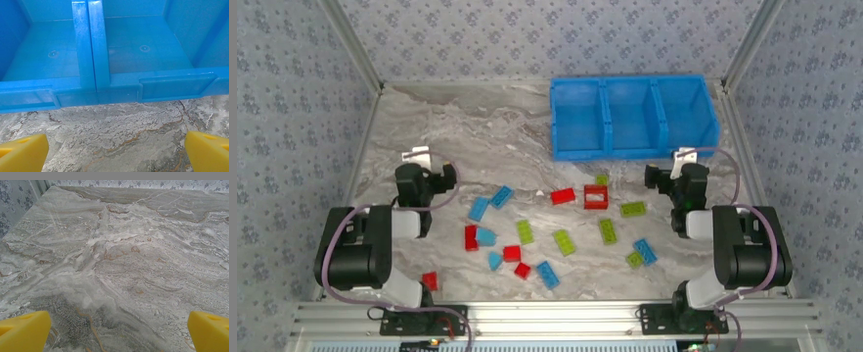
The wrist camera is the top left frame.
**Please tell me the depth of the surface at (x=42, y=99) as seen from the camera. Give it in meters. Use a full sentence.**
From where the picture was taken, the surface at (x=42, y=99) is about 0.126 meters away.

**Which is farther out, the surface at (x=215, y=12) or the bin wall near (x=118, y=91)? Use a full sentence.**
Of the surface at (x=215, y=12) and the bin wall near (x=118, y=91), the more remote from the camera is the surface at (x=215, y=12).

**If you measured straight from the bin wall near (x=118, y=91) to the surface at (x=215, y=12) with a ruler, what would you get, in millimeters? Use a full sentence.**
Measured in 3D, the distance from the bin wall near (x=118, y=91) to the surface at (x=215, y=12) is 149 millimeters.

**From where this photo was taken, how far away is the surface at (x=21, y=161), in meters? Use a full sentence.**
Seen from the camera, the surface at (x=21, y=161) lies at a depth of 0.069 meters.

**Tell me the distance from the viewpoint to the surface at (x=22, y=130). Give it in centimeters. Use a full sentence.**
The range from the camera to the surface at (x=22, y=130) is 15.5 centimeters.

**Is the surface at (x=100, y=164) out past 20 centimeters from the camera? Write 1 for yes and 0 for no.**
0

